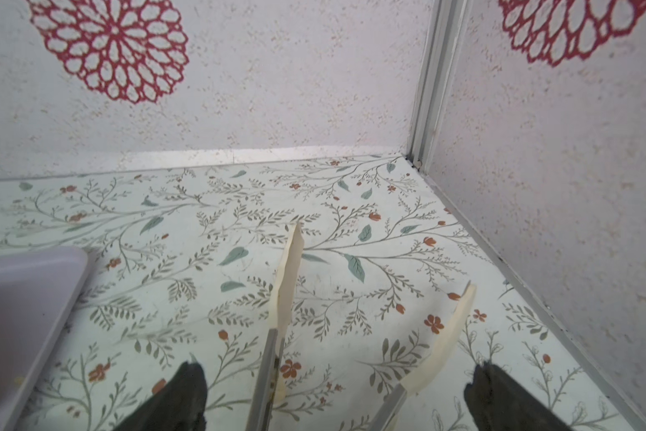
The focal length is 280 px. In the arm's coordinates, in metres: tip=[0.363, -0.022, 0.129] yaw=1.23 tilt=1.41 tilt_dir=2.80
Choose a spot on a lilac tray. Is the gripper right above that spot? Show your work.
Lilac tray: at (12, 296)
Where the gripper would land: below the image
Gap right in the image ≈ -0.285 m
Gap up in the image ≈ 0.115 m
Image right, in the arm's axes = (cos(yaw), sin(yaw)) = (cos(1.23), sin(1.23)) = (0.334, 0.942)
Image up, in the arm's axes = (-sin(yaw), cos(yaw)) = (-0.942, 0.334)
Move = gap right * image right + gap up * image up = -0.285 * (0.334, 0.942) + 0.115 * (-0.942, 0.334) = (-0.204, -0.230) m
New position = tip + move = (0.363, -0.022) + (-0.204, -0.230) = (0.159, -0.252) m
Distance to move = sqrt((-0.204)^2 + (-0.230)^2) = 0.307 m
Lined up (within 0.02 m)? 0.307 >= 0.02, so no
